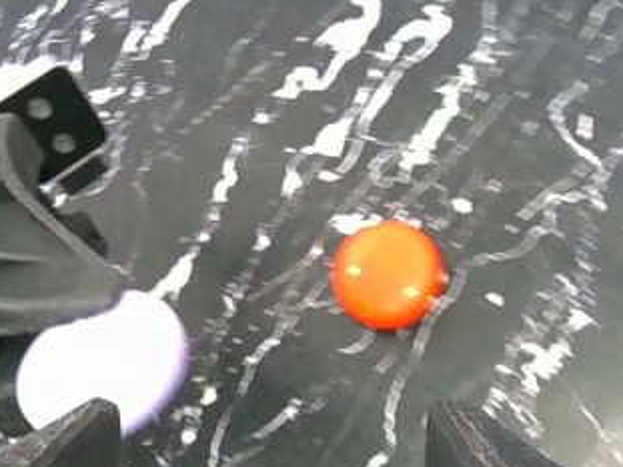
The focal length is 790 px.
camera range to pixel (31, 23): 21 in
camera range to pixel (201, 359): 16 in
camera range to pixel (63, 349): 9 in
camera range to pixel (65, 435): 5 in
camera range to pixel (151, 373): 8 in
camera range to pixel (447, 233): 15 in
